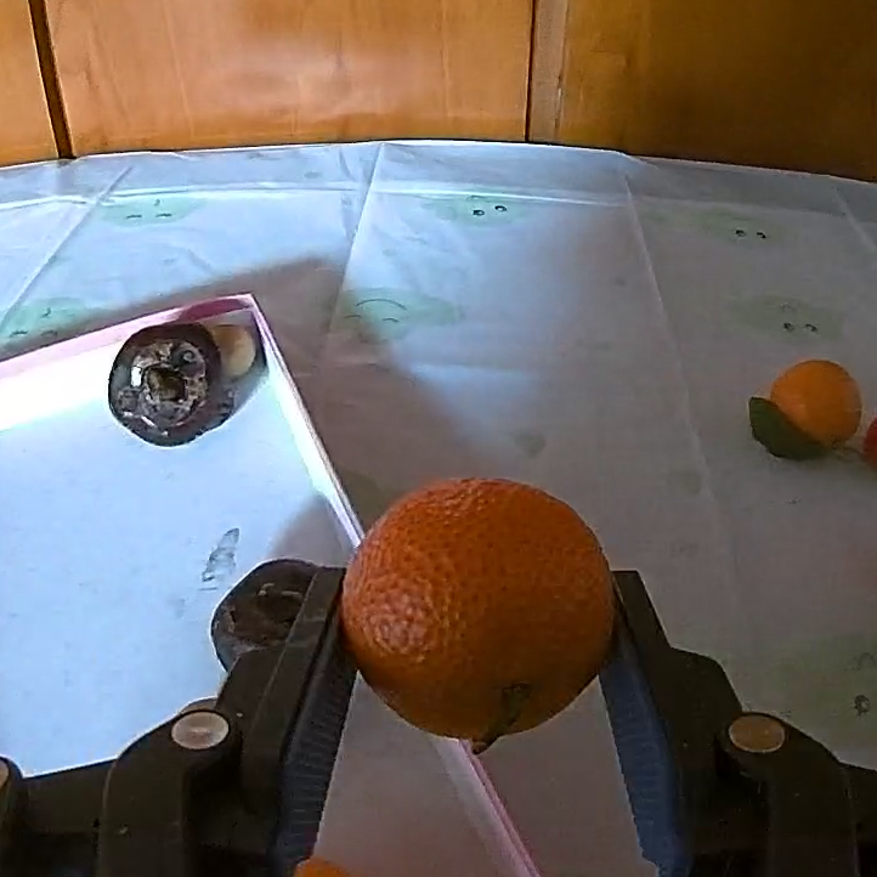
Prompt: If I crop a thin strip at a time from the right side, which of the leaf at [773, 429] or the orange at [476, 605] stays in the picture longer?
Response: the orange

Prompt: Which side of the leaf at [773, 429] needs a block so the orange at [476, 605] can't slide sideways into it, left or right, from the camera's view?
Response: left

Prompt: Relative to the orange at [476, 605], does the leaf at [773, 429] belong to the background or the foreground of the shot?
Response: the background

